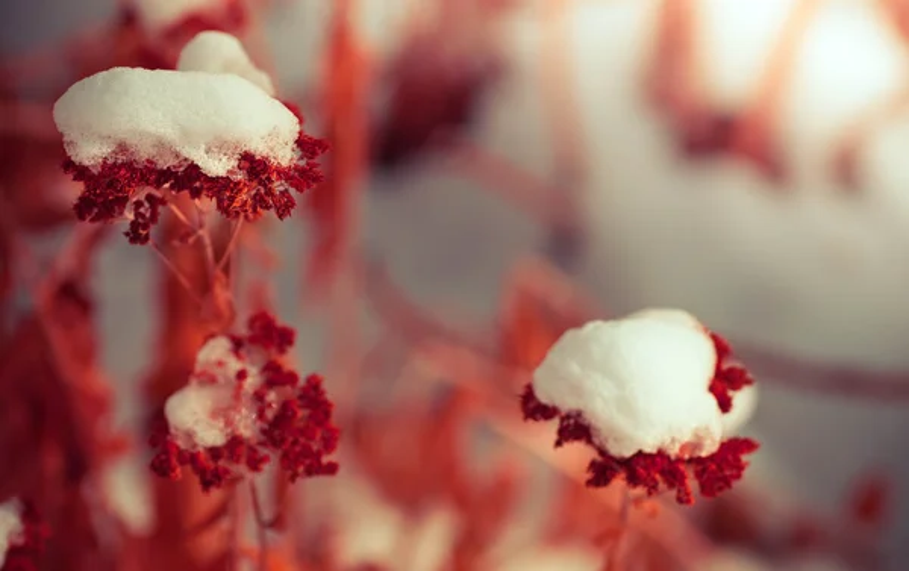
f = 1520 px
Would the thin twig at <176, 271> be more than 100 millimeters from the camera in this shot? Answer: Yes.
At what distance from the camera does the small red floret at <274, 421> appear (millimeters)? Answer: 310 millimeters.
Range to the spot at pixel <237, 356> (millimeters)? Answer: 318 millimeters.
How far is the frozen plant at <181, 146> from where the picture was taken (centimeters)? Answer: 28.4 centimeters.
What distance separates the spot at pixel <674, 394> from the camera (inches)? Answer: 12.2 inches.
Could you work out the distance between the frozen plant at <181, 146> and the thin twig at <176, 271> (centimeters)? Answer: 3.4 centimeters.
